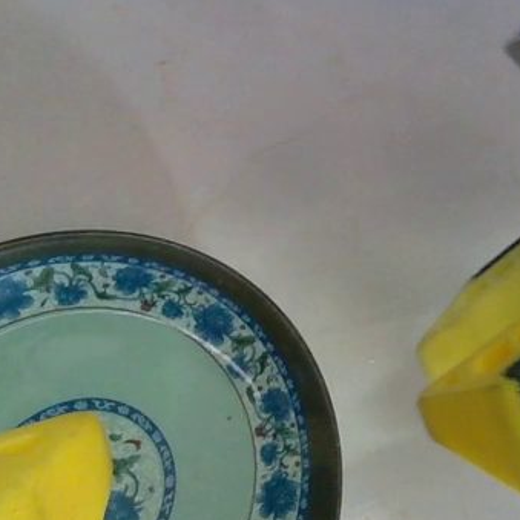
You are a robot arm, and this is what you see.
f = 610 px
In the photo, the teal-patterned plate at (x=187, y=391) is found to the left of the gripper.
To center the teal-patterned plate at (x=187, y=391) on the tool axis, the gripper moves 48 mm to the left and 56 mm down.
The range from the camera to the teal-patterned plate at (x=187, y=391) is 184 mm.
